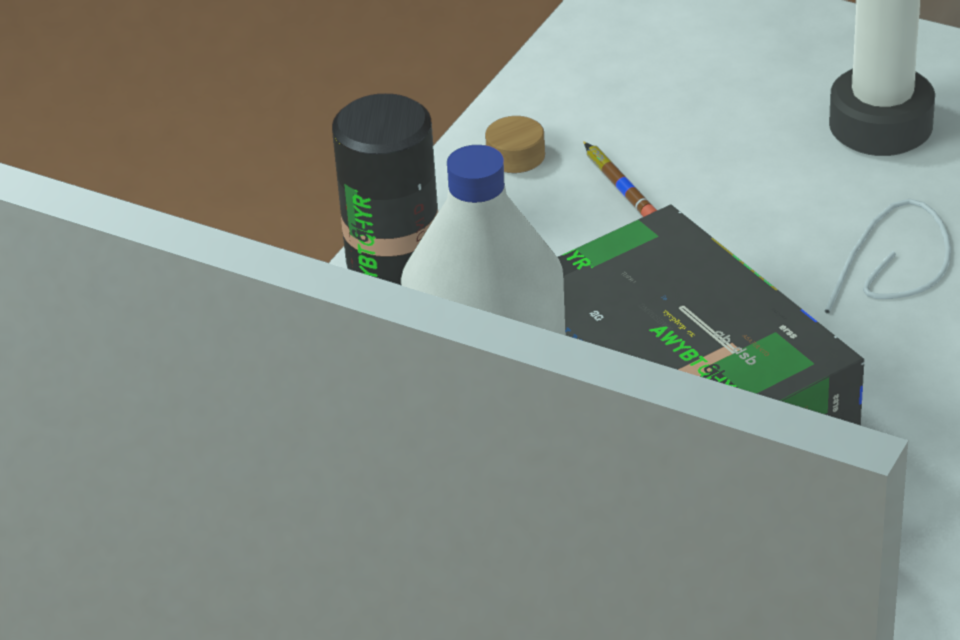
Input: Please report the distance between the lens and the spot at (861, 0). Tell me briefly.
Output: 1.84 metres from the camera.
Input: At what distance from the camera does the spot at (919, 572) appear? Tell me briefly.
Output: Maybe 1.58 metres.
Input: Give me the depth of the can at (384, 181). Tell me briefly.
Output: I'd say 1.74 metres.
